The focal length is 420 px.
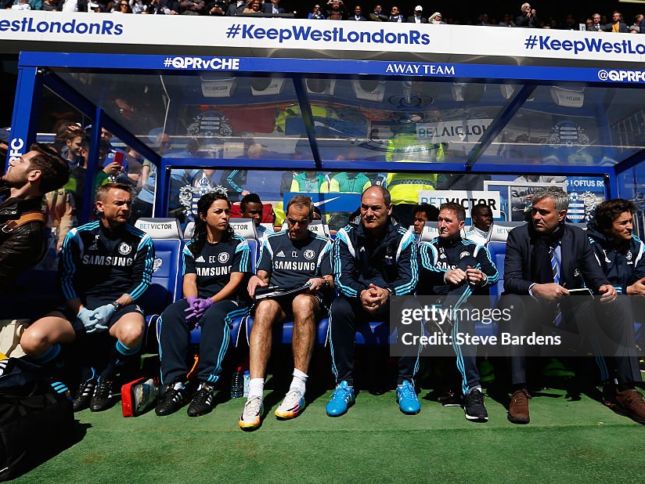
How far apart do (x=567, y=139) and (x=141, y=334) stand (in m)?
4.41

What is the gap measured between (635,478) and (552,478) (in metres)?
0.34

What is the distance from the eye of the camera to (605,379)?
277 centimetres

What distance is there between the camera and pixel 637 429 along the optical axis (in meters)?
2.28

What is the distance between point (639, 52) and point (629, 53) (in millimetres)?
115

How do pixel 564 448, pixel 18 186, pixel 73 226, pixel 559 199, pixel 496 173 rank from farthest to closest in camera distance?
pixel 496 173, pixel 73 226, pixel 559 199, pixel 18 186, pixel 564 448

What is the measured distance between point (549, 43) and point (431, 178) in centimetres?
193

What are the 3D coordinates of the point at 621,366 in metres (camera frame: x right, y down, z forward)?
(1.81, 0.75, 2.57)

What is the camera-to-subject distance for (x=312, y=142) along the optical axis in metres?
4.44

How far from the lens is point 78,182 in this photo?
3744 mm

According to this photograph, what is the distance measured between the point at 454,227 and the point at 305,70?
62.5 inches

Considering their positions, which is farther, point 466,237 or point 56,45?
point 56,45

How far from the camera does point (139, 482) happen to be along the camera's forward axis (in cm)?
164

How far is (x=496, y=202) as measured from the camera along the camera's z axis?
18.3 ft

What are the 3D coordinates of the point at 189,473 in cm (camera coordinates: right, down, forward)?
(-56, 97, 173)

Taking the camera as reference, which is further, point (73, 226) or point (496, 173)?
point (496, 173)

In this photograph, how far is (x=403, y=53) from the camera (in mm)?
4662

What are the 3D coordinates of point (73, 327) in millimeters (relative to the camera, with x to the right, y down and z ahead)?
(-1536, 529, 2530)

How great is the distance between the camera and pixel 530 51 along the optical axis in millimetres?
4187

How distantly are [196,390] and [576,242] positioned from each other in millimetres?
2715

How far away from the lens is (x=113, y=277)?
9.35 ft

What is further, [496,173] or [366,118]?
[496,173]

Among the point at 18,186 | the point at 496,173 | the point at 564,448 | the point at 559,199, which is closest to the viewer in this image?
the point at 564,448
